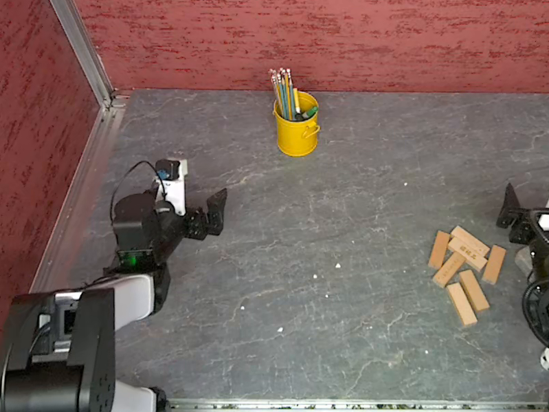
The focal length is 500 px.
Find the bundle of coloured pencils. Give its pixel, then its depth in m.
(289, 102), 1.053 m
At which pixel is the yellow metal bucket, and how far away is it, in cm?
(297, 137), 106.0 cm
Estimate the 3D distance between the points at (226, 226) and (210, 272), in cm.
9.9
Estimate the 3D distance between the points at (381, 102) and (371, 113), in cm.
4.6
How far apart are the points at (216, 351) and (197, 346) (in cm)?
3.5
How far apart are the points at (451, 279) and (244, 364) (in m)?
0.40
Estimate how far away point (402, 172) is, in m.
1.09
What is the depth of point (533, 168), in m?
1.10
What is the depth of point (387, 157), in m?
1.12
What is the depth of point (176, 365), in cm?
83.6
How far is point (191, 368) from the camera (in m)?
0.83
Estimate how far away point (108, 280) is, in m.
0.61
